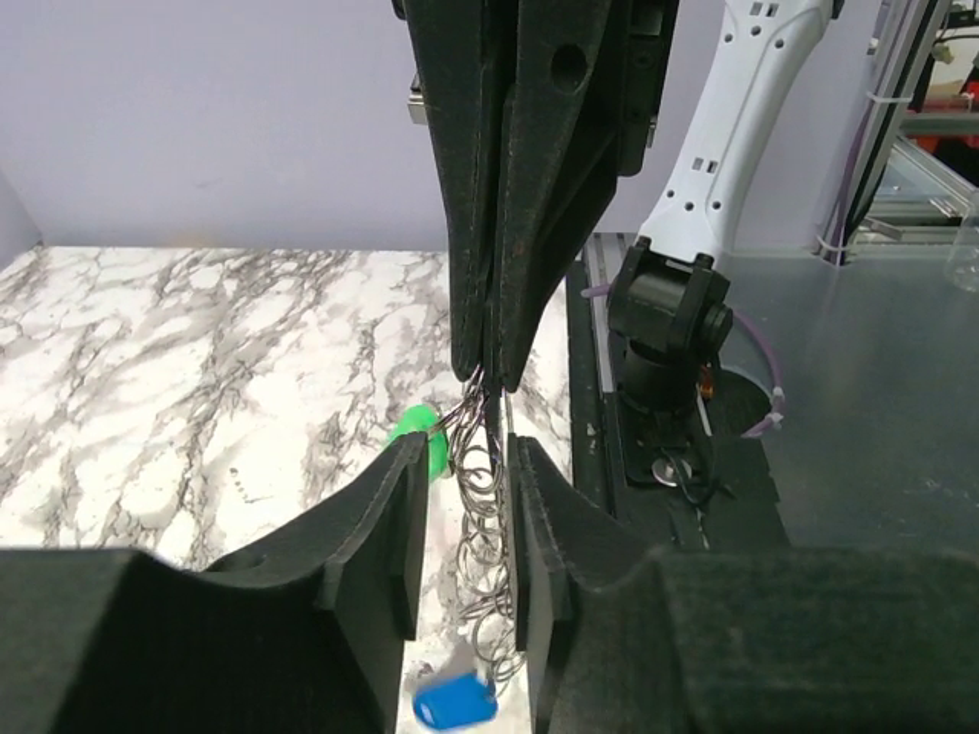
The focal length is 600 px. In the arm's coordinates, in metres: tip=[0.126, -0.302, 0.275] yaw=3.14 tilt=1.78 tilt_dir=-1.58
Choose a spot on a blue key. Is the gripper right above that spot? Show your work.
Blue key: pixel (456, 702)
Going straight down, the gripper lands: below the picture
Offset right in the picture ≈ -0.024 m
Offset up in the picture ≈ 0.050 m
Picture right, in the arm's axes = (cos(yaw), sin(yaw)) = (cos(3.14), sin(3.14)) = (-1.000, 0.002)
Picture up, in the arm's axes = (-sin(yaw), cos(yaw)) = (-0.002, -1.000)
Move = offset right × picture right + offset up × picture up = -0.024 × (-1.000, 0.002) + 0.050 × (-0.002, -1.000) = (0.024, -0.050) m
New position = tip + move = (0.126, -0.302) + (0.024, -0.050) = (0.150, -0.352) m
Length of the move = √(0.024² + (-0.050)²) = 0.055 m
Lined up (within 0.02 m)? 0.055 ≥ 0.02, so no
